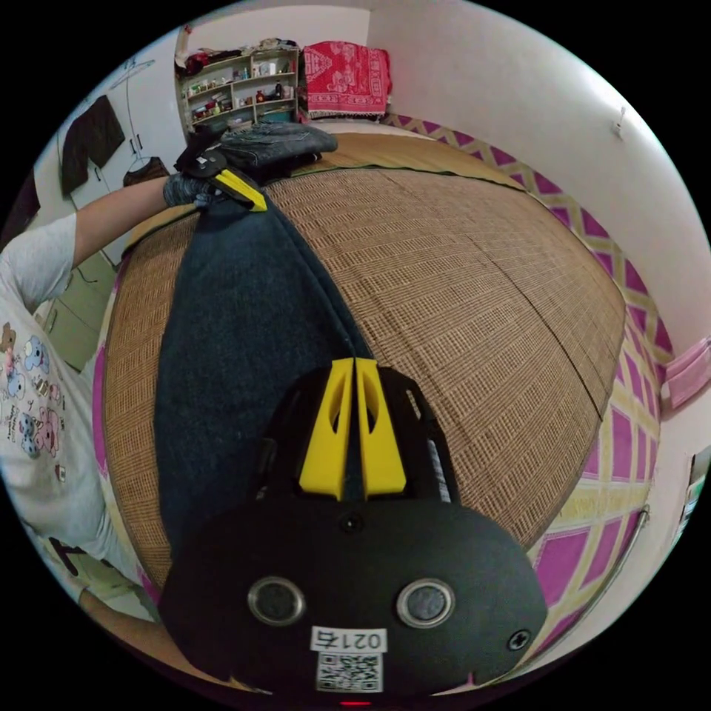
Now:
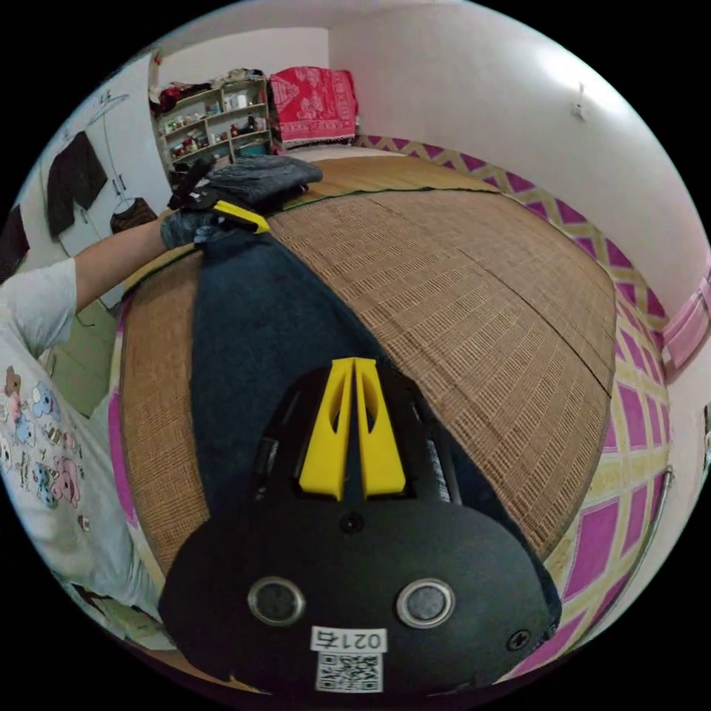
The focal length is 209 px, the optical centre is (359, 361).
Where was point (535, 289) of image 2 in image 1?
[542, 292]
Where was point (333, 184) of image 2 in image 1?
[348, 156]
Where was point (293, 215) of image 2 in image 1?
[299, 182]
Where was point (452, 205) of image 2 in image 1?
[470, 193]
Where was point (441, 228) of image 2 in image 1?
[452, 212]
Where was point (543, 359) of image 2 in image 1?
[535, 365]
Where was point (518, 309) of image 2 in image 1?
[519, 308]
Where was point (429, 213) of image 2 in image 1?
[443, 196]
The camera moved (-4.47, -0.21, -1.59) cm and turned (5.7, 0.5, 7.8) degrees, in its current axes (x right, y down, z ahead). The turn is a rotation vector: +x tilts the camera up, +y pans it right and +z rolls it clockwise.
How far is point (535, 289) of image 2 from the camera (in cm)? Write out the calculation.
Same point in image 1: (542, 292)
Lens distortion: too large to triangulate
Estimated depth ≈ 43.3 cm
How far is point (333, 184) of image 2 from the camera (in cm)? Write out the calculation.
Same point in image 1: (348, 156)
Lens distortion: too large to triangulate
Estimated depth ≈ 72.1 cm
